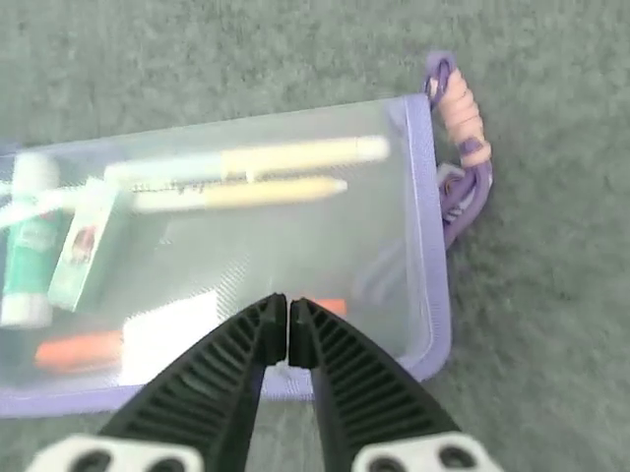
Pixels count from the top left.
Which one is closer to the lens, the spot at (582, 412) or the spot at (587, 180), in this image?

The spot at (582, 412).

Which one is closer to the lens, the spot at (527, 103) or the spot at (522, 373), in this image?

The spot at (522, 373).

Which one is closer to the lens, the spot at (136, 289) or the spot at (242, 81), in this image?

The spot at (136, 289).

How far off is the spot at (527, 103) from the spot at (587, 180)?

52 millimeters.

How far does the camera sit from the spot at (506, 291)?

215 millimeters.

